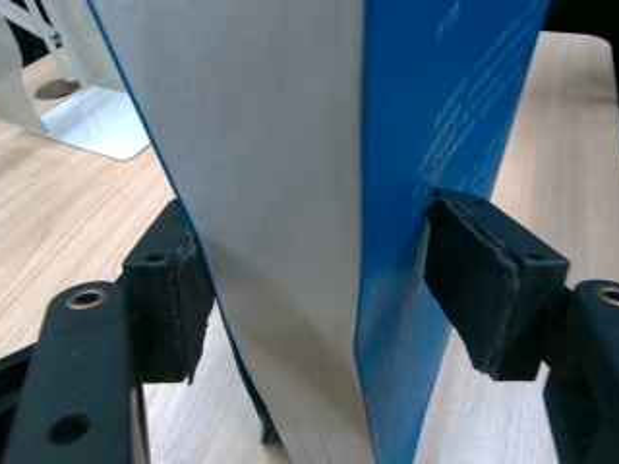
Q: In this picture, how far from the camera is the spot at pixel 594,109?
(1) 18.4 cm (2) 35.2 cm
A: (2) 35.2 cm
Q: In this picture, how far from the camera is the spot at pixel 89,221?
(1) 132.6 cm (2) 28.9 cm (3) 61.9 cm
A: (2) 28.9 cm
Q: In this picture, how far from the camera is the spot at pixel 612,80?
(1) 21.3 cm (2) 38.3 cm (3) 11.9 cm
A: (2) 38.3 cm
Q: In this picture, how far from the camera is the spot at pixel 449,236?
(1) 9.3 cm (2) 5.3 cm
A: (1) 9.3 cm
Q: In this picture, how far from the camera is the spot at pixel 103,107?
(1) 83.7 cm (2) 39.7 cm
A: (2) 39.7 cm
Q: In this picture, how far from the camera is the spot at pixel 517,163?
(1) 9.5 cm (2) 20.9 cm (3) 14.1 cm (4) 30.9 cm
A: (4) 30.9 cm
